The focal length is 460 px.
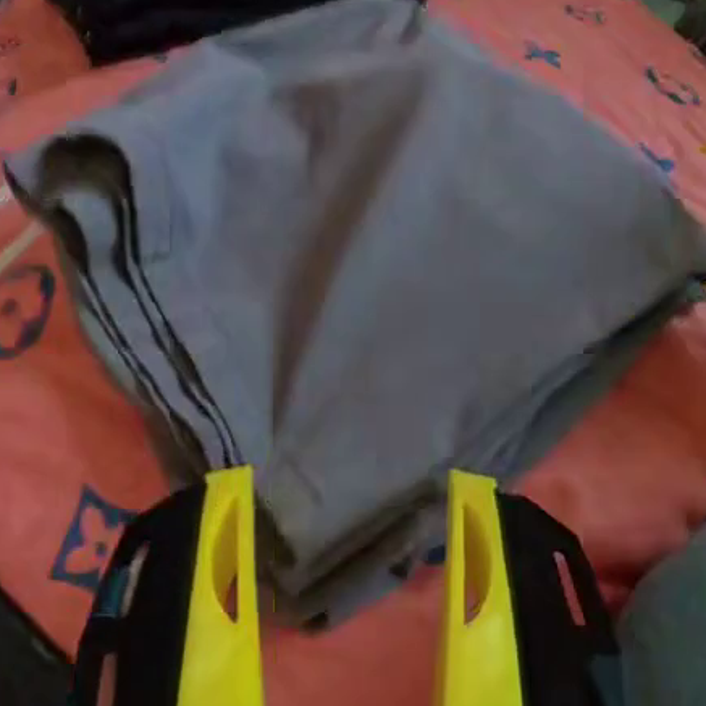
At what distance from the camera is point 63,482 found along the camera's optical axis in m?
0.21

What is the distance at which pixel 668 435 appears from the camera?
246 millimetres

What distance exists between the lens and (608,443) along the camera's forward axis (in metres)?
0.24

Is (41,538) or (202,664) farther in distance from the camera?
(41,538)

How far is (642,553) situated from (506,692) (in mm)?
216

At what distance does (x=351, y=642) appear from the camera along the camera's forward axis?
7.32 inches

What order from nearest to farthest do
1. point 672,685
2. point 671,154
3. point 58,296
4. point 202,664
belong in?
point 202,664, point 672,685, point 58,296, point 671,154

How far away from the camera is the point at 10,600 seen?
182 mm

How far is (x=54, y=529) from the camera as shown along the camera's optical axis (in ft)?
0.66

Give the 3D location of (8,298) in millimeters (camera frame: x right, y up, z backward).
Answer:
(-228, 51, -258)

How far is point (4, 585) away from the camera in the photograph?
186mm

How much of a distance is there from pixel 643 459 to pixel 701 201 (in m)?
0.28

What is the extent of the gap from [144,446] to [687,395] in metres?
0.34

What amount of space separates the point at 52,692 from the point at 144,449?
0.14 metres

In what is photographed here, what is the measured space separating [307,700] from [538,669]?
0.17 meters

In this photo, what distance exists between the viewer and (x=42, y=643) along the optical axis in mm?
172

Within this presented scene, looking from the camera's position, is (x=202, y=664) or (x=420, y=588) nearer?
(x=202, y=664)

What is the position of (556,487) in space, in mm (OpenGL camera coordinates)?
(111, -67, -224)

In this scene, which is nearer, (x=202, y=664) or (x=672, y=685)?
(x=202, y=664)

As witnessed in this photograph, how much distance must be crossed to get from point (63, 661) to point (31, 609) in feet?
0.12

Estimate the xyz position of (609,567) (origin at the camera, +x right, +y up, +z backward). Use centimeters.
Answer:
(14.4, -10.9, -20.8)

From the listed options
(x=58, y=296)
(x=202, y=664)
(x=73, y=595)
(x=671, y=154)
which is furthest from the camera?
(x=671, y=154)

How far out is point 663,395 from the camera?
10.12 inches
